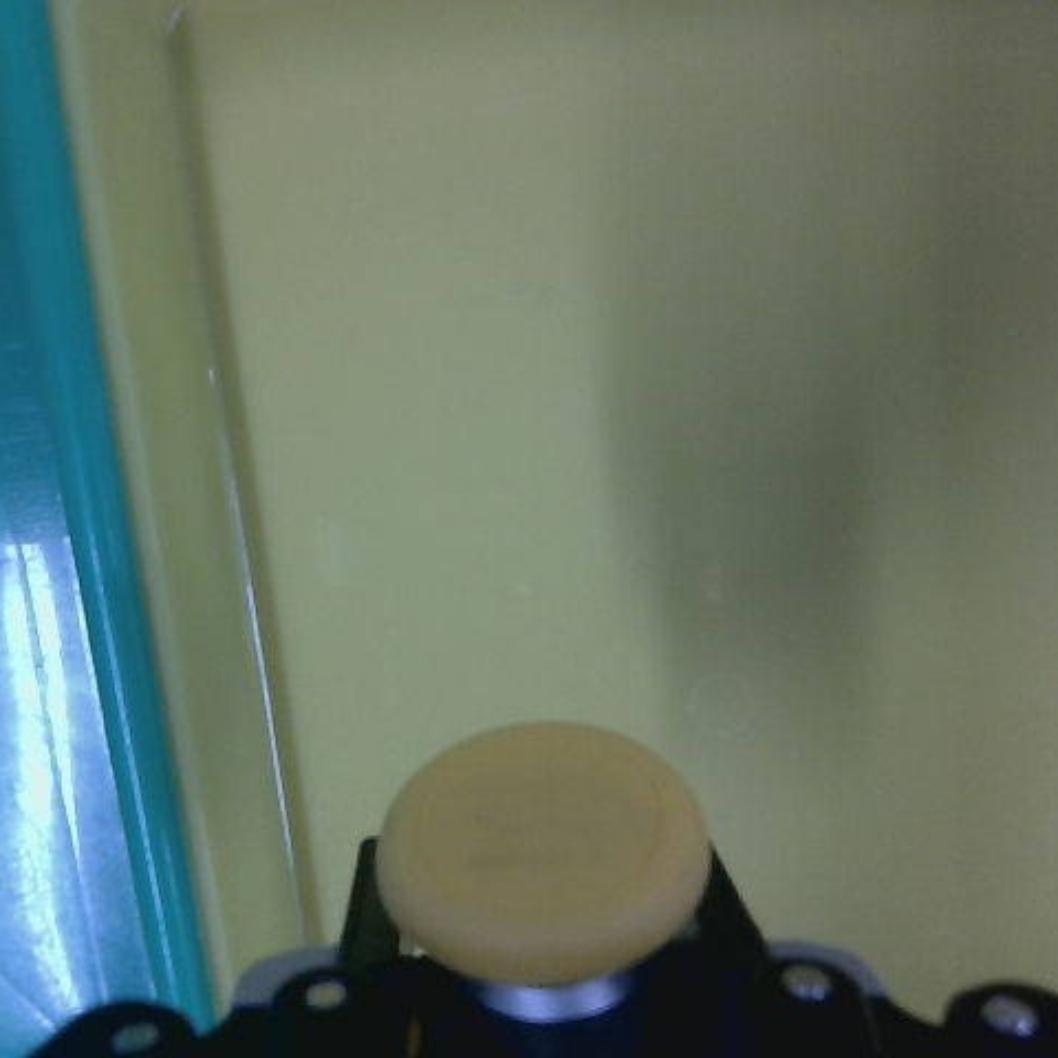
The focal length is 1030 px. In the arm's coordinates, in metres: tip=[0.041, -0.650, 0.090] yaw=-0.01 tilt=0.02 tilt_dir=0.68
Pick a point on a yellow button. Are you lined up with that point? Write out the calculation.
Yellow button: at (545, 849)
Going straight down, the gripper lands at: (503, 733)
Offset right in the image ≈ -0.001 m
Offset up in the image ≈ 0.023 m (as if seen from straight overhead; perspective puts the point's pixel below the landing spot)
Image right, in the arm's axes = (cos(yaw), sin(yaw)) = (cos(-0.01), sin(-0.01)) = (1.000, -0.010)
Image up, in the arm's axes = (-sin(yaw), cos(yaw)) = (0.010, 1.000)
Move = offset right · image right + offset up · image up = -0.001 · (1.000, -0.010) + 0.023 · (0.010, 1.000) = (-0.001, 0.023) m
Goal = tip + move = (0.041, -0.650) + (-0.001, 0.023) = (0.040, -0.627) m
Length of the move = √((-0.001)² + 0.023²) = 0.023 m
Lined up (within 0.02 m)? 0.023 ≥ 0.02, so no
